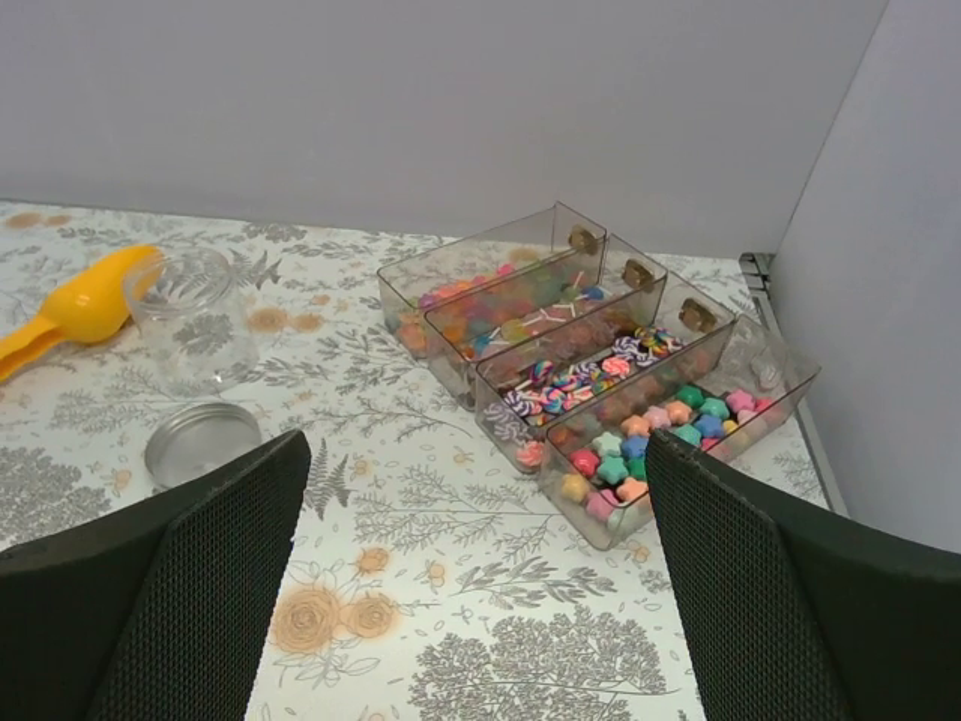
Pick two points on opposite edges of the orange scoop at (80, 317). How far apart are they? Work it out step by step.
Physical size ≈ 5.6 cm
Edge pixels: (60, 286), (95, 341)
Apparent size = sqrt((95 - 60)^2 + (341 - 286)^2) = 65 px
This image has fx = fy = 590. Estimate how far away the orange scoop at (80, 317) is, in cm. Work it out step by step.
Distance from the camera = focal length * physical size / apparent size = 590 * 5.6 / 65 = 50.8 cm
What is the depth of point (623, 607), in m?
0.39
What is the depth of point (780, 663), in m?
0.08
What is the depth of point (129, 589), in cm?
7.4
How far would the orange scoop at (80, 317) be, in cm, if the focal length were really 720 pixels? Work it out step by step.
Distance from the camera = focal length * physical size / apparent size = 720 * 5.6 / 65 = 62.0 cm
